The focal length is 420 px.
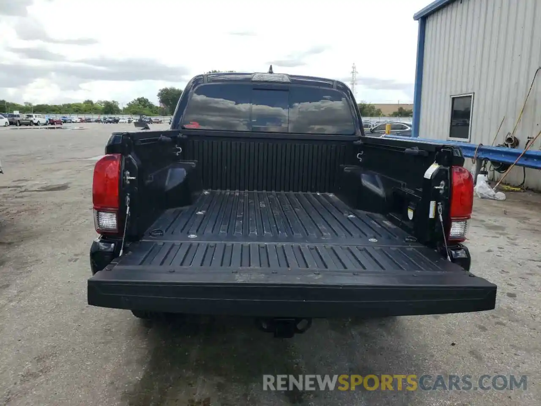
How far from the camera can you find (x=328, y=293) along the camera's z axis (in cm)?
228

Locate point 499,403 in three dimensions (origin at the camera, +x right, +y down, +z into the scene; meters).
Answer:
(1.49, 1.30, 2.74)

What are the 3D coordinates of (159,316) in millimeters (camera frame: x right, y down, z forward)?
(-891, 912, 3389)

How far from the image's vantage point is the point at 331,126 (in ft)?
15.8

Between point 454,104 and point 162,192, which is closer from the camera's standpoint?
point 162,192

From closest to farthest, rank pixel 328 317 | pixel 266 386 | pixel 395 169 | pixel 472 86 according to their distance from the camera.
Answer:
pixel 328 317 < pixel 266 386 < pixel 395 169 < pixel 472 86

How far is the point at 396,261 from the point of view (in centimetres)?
272

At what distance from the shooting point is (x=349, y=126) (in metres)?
4.82

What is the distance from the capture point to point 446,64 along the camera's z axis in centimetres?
1340

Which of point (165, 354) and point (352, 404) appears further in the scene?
point (165, 354)

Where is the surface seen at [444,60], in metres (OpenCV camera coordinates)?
(5.58, -4.56, 13.52)

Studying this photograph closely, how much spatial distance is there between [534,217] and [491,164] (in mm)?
3954

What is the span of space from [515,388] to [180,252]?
8.07 ft

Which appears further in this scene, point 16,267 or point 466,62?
point 466,62

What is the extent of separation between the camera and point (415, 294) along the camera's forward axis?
2318 mm

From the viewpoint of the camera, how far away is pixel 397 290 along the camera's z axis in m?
2.30

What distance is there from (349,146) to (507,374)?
8.69ft

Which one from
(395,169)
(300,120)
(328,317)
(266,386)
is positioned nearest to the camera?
(328,317)

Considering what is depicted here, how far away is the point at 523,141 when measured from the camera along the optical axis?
1023 cm

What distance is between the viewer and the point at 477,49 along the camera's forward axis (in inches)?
460

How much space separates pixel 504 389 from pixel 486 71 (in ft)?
34.9

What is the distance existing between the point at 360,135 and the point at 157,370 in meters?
3.23

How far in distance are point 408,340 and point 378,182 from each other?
4.65 ft
